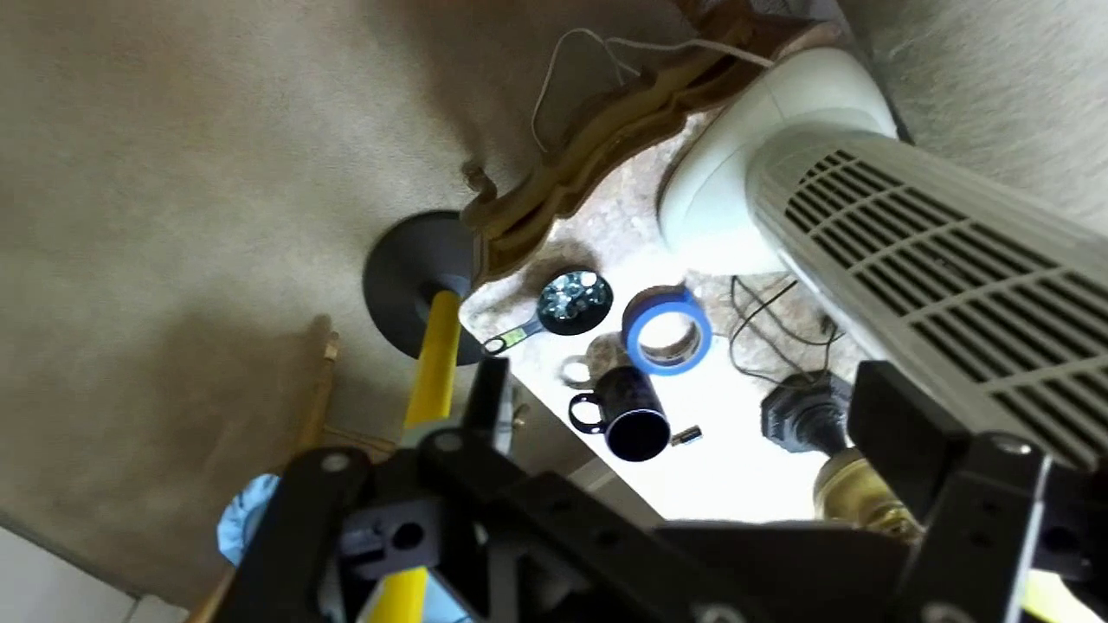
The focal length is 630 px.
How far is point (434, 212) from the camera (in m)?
1.285
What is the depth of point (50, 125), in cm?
114.6
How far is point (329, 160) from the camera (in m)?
1.218
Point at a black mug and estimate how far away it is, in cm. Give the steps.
Location: (633, 425)
Opposite edges: (597, 382), (653, 457)
Apparent size = √((653 − 597)² + (457 − 382)²) = 94 px
Actual size ≈ 11.6 cm
Depth = focal length × actual size / apparent size = 630 × 11.6 / 94 = 77.7 cm
